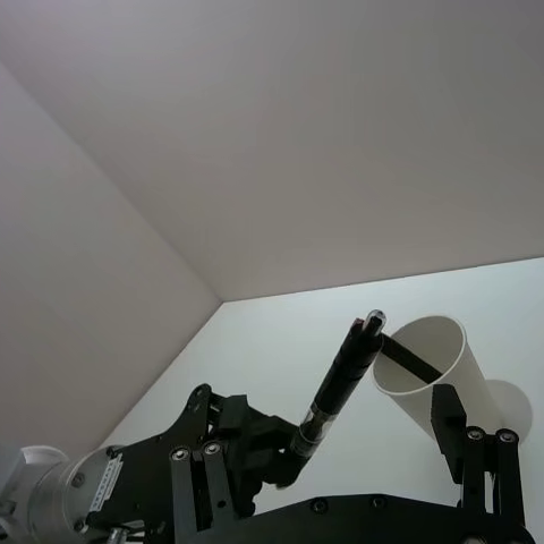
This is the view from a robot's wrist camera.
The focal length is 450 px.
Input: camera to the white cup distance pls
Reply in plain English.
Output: The camera is separated from the white cup by 406 millimetres.
